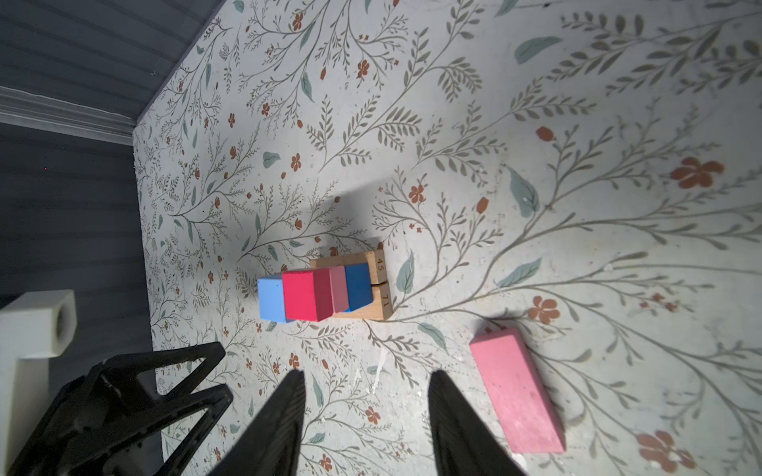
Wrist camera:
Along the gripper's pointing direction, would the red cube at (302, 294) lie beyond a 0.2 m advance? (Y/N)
N.
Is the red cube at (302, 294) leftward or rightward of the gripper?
left
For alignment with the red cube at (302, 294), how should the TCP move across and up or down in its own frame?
Left: 0.039 m, then down: 0.022 m.
